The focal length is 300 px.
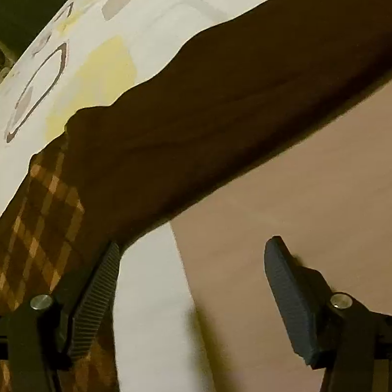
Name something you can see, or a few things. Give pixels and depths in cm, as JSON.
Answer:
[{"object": "garment", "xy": [316, 76], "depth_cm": 14.4}]

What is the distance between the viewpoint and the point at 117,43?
1.188ft

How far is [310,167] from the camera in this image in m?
0.135

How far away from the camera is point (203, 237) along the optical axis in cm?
16.0

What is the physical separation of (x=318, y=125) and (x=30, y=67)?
1.007 metres

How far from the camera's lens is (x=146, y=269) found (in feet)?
0.581

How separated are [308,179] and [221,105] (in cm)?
7.6

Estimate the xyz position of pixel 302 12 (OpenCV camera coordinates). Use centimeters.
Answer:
(7.3, -12.1, 16.7)

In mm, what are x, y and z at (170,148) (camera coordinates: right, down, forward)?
(-17, -31, 195)

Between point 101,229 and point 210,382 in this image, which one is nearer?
point 210,382

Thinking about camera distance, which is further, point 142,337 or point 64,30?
point 64,30

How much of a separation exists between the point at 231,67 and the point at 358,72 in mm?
88

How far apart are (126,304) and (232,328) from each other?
7.6 cm

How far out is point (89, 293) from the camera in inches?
3.30

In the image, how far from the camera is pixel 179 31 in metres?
0.266

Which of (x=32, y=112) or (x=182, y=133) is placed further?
(x=32, y=112)

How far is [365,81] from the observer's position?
0.128 m

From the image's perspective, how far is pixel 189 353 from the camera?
0.449 ft
